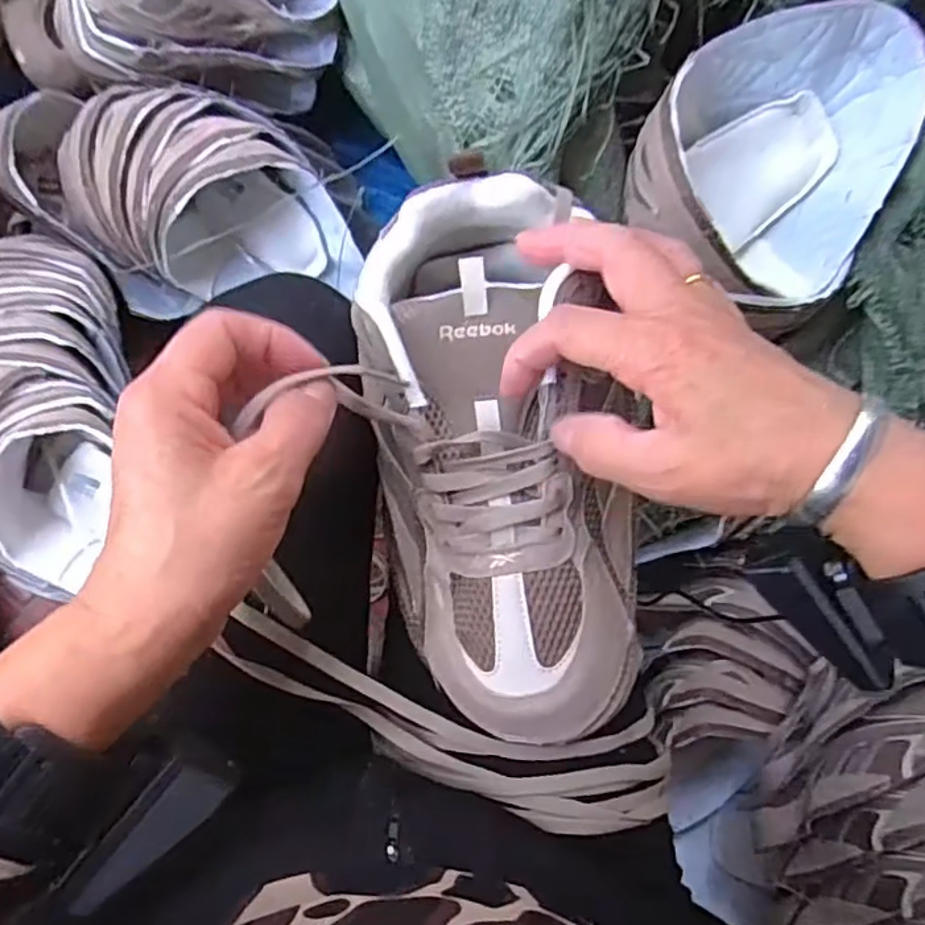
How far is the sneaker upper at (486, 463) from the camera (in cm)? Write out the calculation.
Edges: (465, 178), (558, 744)
Actual span ≈ 26.8 cm
Span in pixels = √((558 − 465)² + (744 − 178)²) = 574 px
Focal length ≈ 730 px
Distance = focal length × actual span / span in pixels = 730 × 26.8 / 574 = 34.1 cm
